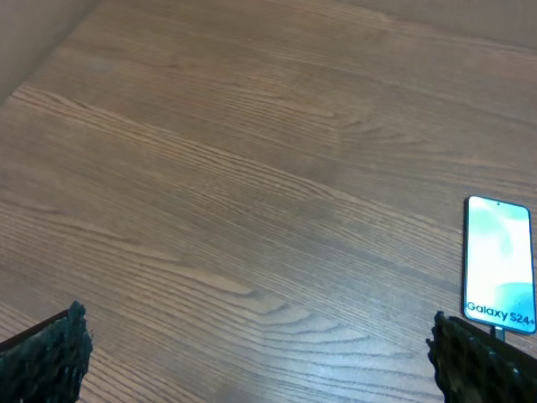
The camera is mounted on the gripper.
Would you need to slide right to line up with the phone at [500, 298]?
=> Yep.
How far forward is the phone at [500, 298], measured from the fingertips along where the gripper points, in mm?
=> 244
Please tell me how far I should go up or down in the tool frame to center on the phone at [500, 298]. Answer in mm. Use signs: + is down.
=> 201
